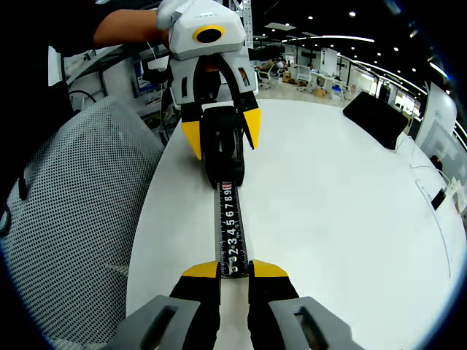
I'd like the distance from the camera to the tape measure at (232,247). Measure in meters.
0.129 m
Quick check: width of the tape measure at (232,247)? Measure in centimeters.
2.4 cm
